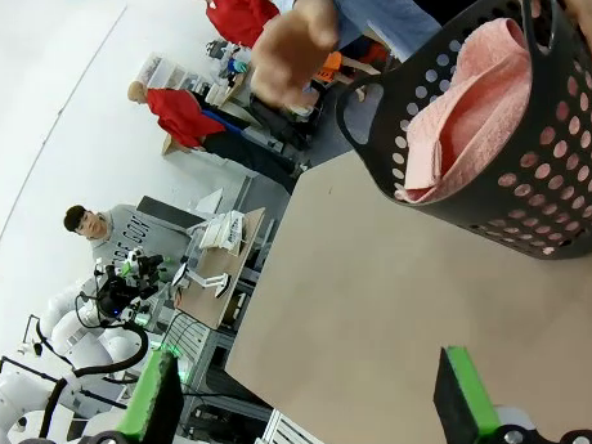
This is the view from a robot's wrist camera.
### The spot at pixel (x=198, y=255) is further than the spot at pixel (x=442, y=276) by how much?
7 ft.

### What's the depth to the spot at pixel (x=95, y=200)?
13 ft.

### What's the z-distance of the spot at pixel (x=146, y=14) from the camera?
13 ft.

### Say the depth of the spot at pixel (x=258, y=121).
14 ft.

